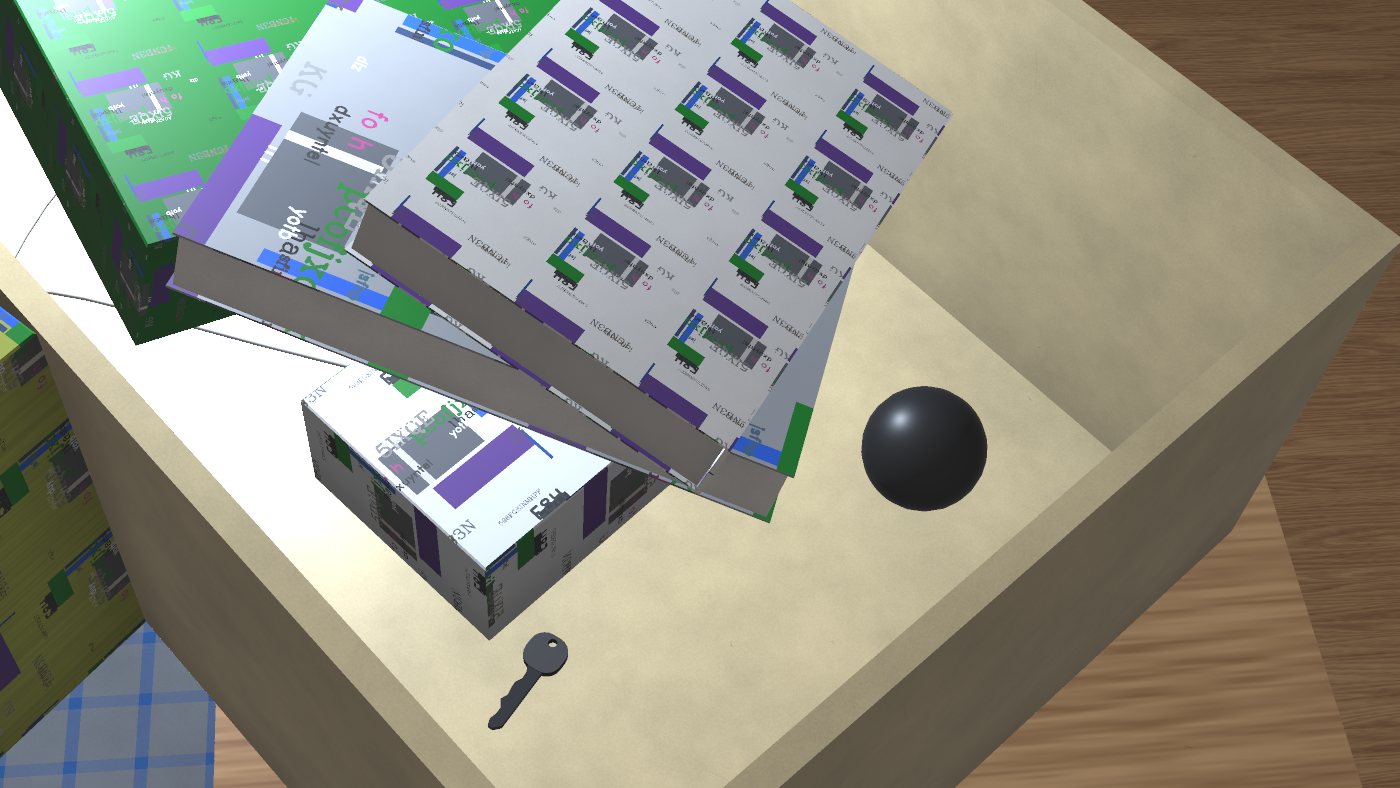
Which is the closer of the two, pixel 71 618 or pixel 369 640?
pixel 71 618

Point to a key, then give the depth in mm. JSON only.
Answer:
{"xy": [537, 667], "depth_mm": 839}

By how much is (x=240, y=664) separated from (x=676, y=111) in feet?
0.872

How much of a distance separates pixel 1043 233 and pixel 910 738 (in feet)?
0.910

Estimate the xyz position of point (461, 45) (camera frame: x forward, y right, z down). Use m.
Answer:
(0.792, -0.097, -0.142)

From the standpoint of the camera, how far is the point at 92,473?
739 millimetres

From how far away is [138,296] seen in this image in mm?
765

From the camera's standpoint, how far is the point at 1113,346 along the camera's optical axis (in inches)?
34.49

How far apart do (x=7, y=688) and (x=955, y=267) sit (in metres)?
0.465

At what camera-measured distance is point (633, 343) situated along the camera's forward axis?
0.673 meters

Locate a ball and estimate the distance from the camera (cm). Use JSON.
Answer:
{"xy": [924, 448], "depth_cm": 85.6}

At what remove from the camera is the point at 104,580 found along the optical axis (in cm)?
79.6

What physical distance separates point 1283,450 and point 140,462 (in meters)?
1.366

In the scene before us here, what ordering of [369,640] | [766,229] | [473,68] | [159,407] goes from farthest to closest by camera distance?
[159,407]
[369,640]
[473,68]
[766,229]

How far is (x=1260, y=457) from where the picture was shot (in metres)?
0.823

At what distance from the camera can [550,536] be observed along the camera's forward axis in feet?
2.706

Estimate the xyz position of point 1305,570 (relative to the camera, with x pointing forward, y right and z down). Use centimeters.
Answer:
(174.0, 54.0, 15.8)

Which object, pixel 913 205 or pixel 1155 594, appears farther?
pixel 913 205

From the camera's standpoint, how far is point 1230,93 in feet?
6.745
